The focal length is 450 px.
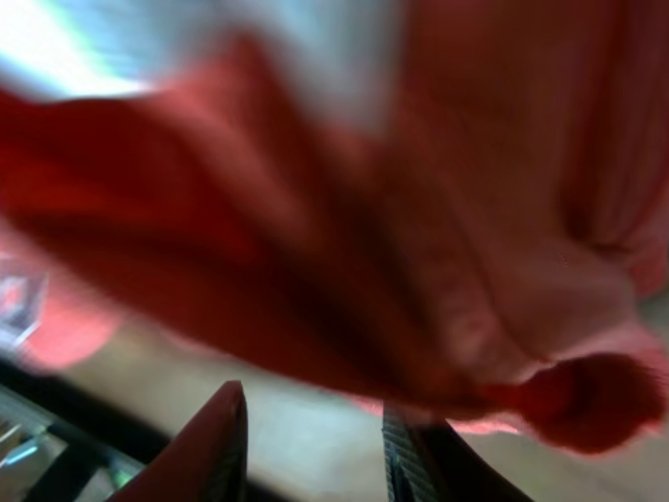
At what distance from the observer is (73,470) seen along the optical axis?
0.26 metres

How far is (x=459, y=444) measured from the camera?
0.225ft

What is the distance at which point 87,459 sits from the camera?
10.40 inches

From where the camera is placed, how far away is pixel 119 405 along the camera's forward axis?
0.775 ft

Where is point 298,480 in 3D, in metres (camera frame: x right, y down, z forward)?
(-0.017, 0.106, 0.208)

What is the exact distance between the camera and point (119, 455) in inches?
10.00

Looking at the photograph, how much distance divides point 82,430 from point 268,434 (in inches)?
5.35

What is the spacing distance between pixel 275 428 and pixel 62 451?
17.4 cm

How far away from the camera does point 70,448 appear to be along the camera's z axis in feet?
0.87

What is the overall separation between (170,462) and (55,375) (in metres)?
0.24

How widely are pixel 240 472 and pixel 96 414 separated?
0.699 ft

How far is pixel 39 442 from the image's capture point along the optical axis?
27.8 centimetres

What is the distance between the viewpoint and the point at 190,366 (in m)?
0.18

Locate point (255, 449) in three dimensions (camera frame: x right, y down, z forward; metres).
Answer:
(-0.036, 0.091, 0.206)

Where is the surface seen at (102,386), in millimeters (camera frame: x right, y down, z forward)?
(-122, 71, 231)

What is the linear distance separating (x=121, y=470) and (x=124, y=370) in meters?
0.09

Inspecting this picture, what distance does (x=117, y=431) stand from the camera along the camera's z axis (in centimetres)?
25.7
